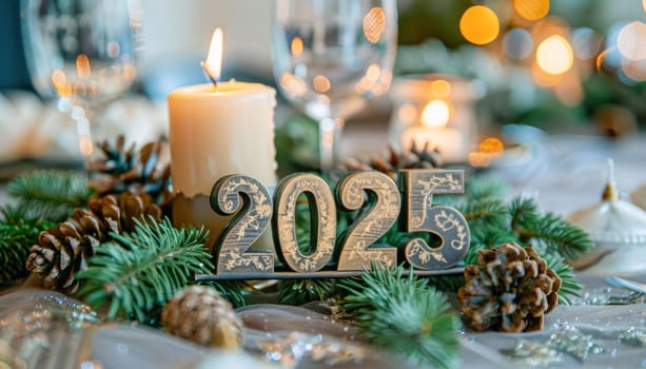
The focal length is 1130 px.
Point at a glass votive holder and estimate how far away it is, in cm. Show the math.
Location: (435, 114)
Edge pixels: (393, 103), (476, 123)
Size in the image = sqrt((476 - 393)**2 + (123 - 103)**2) = 85 px
Actual size ~ 9.4 cm
Depth = focal length * actual size / size in the image = 1130 * 9.4 / 85 = 125.0 cm
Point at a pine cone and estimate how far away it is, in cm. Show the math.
Location: (85, 237)
Edge pixels: (35, 273), (145, 194)
Size in the image = sqrt((145 - 35)**2 + (273 - 194)**2) = 135 px
Actual size ~ 8.2 cm
Depth = focal length * actual size / size in the image = 1130 * 8.2 / 135 = 68.6 cm
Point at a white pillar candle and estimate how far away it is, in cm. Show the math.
Location: (218, 144)
Edge pixels: (208, 246), (220, 33)
Size in the image = sqrt((220 - 208)**2 + (246 - 33)**2) = 213 px
Actual size ~ 13.1 cm
Depth = focal length * actual size / size in the image = 1130 * 13.1 / 213 = 69.5 cm
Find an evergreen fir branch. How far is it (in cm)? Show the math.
Location: (143, 269)
Edge pixels: (83, 298), (206, 238)
Size in the image = sqrt((206 - 83)**2 + (298 - 238)**2) = 137 px
Actual size ~ 7.6 cm
Depth = focal length * actual size / size in the image = 1130 * 7.6 / 137 = 62.7 cm
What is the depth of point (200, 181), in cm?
69.8
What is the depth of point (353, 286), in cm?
68.5
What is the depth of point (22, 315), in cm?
63.8
